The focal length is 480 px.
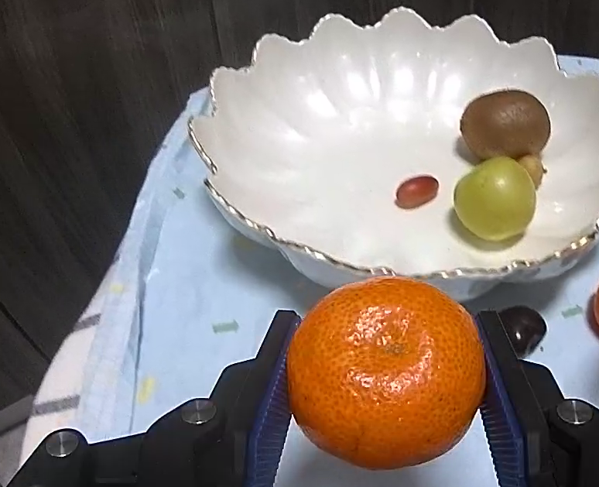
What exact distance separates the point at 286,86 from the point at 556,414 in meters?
0.323

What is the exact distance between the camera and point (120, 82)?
1.581 ft

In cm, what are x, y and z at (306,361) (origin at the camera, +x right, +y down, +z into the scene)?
(0.1, 2.4, 9.6)

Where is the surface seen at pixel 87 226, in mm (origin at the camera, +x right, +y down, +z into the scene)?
(-274, -16, 567)

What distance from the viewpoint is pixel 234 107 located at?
0.315 metres

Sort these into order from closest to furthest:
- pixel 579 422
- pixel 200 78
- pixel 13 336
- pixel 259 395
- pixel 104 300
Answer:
pixel 579 422
pixel 259 395
pixel 104 300
pixel 200 78
pixel 13 336

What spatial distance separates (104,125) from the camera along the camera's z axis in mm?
503

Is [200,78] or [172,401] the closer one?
[172,401]

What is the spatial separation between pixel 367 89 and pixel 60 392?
1.038 ft

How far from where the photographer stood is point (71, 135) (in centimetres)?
48.7

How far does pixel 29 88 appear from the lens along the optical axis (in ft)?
1.401

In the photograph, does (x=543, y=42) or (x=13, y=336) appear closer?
(x=543, y=42)

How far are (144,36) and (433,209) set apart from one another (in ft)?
1.211

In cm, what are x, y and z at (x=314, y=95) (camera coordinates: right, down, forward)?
(1.0, -11.6, 36.2)

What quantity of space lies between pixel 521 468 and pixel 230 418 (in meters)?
0.052

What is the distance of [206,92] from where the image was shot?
0.436 m

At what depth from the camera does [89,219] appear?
0.562m

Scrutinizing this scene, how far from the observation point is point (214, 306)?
266mm

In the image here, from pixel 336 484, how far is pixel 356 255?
0.129 m

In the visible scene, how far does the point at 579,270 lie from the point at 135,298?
266 millimetres

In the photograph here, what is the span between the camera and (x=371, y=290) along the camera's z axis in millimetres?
102

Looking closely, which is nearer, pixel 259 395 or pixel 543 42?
pixel 259 395

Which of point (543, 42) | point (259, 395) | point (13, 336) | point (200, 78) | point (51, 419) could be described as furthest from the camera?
point (13, 336)
